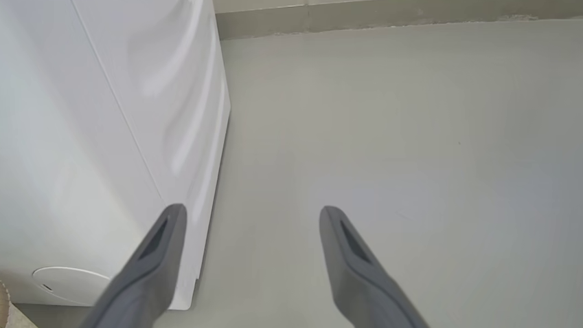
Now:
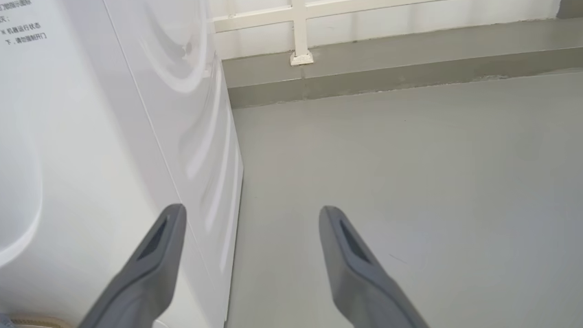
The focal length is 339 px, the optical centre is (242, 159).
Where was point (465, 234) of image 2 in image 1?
[483, 191]
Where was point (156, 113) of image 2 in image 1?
out of view
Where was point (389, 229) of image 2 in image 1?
[395, 181]
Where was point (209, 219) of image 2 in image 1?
[180, 158]
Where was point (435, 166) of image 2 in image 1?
[451, 112]
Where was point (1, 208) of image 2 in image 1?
out of view
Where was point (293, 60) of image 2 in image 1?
out of view
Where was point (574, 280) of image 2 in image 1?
out of view
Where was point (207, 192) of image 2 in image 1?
[178, 124]
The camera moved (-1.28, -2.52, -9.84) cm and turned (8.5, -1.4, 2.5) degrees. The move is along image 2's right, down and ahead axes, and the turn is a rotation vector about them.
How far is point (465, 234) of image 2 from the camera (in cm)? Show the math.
Match in image 1: (483, 191)
Lens distortion: small
Without the rotation = (483, 191) rotated by (-8.5, 1.4, -2.5) degrees = (504, 233)
Parallax in x = 504 - 465 = 39 px
Pixels from centre = 504 - 242 = 262 px
Depth = (focal length × move right - pixels from centre × move ahead) / parallax = (339 × (-1.28) - 262 × (-9.84)) / 39 = (-433.92 - (-2578.08)) / 39 = 2144.16 / 39 = 55.0 cm
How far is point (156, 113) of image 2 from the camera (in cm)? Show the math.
Match in image 1: out of view, so can't triangulate
Depth ≈ 31.4 cm
